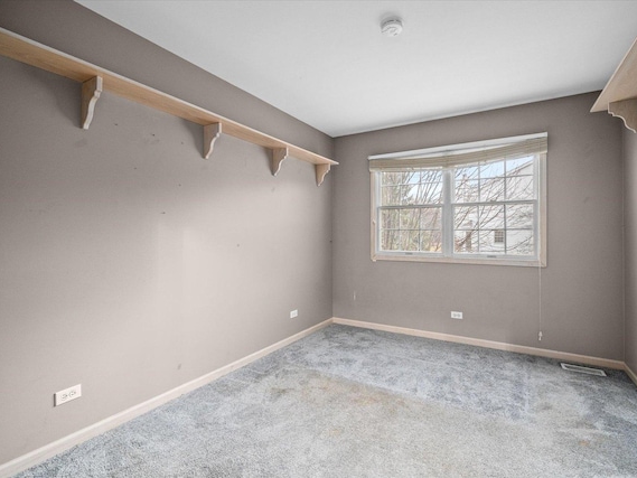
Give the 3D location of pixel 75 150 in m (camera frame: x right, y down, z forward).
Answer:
(-1.47, -0.54, 2.08)

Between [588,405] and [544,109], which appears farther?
[544,109]

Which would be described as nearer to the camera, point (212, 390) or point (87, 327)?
point (87, 327)

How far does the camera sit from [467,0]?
1.93 metres

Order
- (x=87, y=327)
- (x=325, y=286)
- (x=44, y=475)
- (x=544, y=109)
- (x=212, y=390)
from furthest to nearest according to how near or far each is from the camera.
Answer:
1. (x=325, y=286)
2. (x=544, y=109)
3. (x=212, y=390)
4. (x=87, y=327)
5. (x=44, y=475)

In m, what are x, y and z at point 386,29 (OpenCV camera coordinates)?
(0.46, -1.40, 2.18)

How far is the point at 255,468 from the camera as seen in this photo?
181 cm

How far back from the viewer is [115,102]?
2.25m

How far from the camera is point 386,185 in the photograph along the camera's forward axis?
14.4 feet

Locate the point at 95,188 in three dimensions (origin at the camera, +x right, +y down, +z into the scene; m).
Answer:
(-1.42, -0.32, 2.17)

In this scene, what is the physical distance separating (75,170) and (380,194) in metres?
3.30

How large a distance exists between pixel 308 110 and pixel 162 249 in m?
2.20

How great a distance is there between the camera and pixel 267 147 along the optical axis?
351cm

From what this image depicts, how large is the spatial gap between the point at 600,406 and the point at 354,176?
3434 millimetres

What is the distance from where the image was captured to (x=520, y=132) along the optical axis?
135 inches

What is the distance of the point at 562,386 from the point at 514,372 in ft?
1.24

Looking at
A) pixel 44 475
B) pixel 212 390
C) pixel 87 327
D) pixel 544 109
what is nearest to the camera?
pixel 44 475

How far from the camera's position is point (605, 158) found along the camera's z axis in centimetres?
303

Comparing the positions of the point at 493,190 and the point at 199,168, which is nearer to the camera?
the point at 199,168

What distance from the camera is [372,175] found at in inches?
173

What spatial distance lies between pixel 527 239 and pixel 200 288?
3.34m

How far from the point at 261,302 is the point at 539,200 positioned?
10.2ft

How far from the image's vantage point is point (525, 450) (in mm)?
1879
